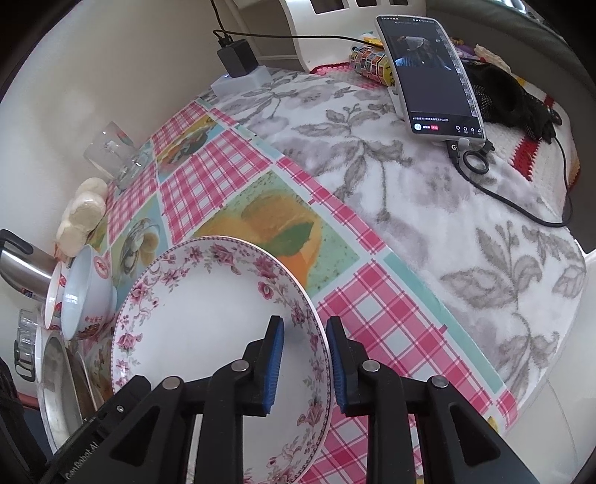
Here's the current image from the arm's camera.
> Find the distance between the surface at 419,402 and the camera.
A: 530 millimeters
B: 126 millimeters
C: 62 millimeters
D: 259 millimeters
C
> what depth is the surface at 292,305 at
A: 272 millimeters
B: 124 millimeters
B
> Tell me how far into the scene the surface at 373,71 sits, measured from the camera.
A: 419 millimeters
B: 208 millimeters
B
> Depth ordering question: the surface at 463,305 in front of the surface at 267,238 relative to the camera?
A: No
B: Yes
B
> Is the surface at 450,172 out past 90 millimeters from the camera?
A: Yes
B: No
A
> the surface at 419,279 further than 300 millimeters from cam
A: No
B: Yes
A
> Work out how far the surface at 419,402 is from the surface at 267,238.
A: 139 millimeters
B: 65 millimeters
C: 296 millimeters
A
